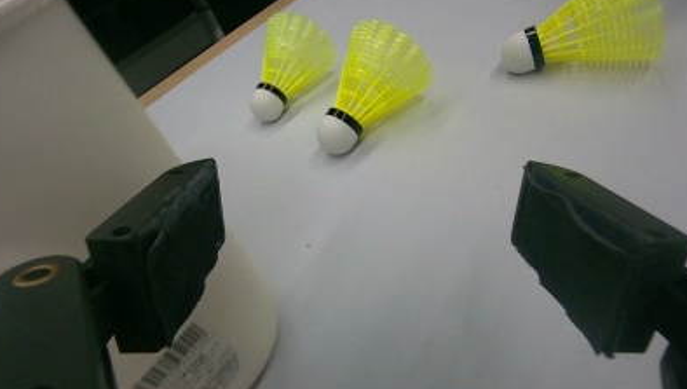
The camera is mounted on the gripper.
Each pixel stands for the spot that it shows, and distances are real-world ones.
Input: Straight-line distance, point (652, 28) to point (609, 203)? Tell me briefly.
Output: roughly 20.8cm
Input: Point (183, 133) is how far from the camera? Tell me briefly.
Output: Close to 34.0cm.
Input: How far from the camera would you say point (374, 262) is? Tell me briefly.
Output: Point (374, 262) sits about 18.8cm away.
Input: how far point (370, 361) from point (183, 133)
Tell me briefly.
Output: The distance is about 27.1cm.
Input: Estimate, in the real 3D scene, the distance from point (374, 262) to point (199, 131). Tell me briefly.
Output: approx 22.2cm
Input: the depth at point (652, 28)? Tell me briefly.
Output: 21.4cm, roughly.
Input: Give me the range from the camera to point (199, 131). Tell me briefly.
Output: 33.3cm from the camera.
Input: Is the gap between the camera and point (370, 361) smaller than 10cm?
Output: No
